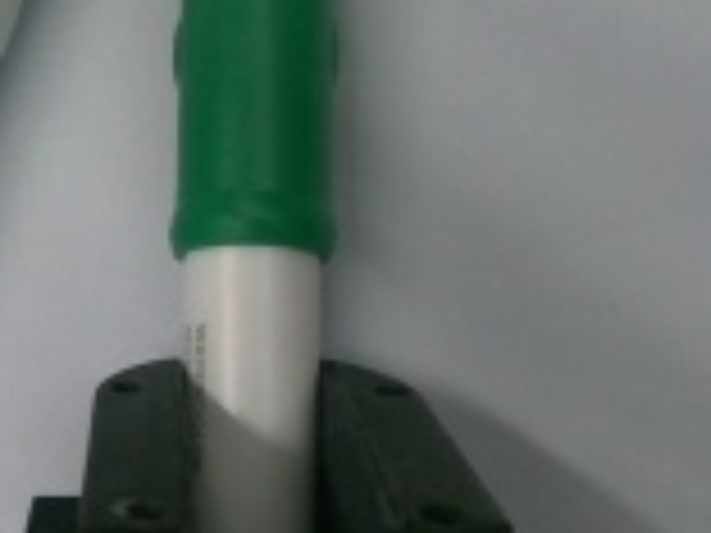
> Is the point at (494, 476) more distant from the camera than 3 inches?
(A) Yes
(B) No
(A)
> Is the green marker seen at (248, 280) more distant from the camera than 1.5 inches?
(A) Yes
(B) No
(A)
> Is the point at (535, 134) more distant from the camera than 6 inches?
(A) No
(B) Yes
(A)
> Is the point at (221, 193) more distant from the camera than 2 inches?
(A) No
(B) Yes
(B)
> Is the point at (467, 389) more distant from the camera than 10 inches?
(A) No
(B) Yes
(A)
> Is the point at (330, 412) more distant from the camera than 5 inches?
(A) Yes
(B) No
(B)
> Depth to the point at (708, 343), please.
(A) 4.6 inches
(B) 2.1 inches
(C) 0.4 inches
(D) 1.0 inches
(A)
